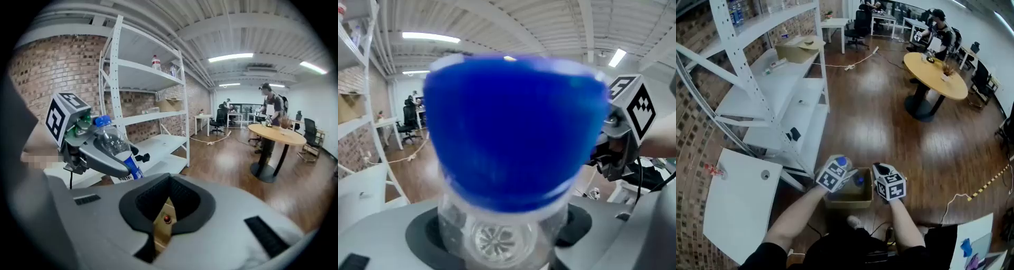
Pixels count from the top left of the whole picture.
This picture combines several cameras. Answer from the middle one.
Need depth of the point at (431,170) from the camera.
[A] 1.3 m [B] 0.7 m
A
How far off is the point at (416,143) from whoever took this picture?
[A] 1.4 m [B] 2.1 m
B
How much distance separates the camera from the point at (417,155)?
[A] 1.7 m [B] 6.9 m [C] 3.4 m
A
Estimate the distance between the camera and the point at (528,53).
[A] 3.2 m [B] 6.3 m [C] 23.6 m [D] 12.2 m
A
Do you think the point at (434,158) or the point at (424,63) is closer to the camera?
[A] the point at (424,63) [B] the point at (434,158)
B
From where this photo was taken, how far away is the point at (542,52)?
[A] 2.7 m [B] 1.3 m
A
